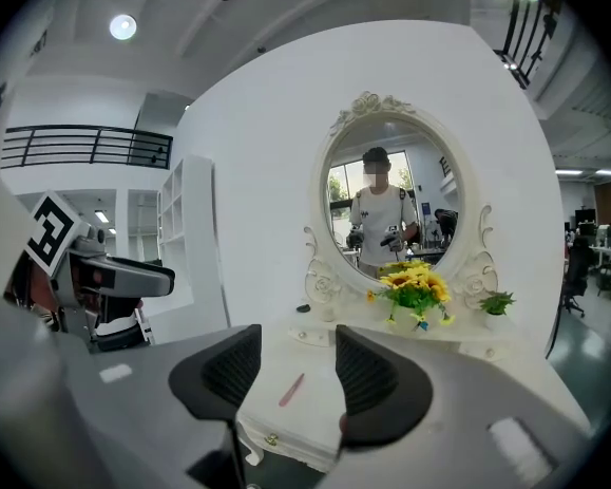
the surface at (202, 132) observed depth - 1.352 meters
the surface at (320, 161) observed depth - 0.552 meters
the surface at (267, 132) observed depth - 0.759 meters
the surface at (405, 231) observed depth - 0.466 meters
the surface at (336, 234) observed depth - 0.575 meters
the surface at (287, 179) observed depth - 0.708 meters
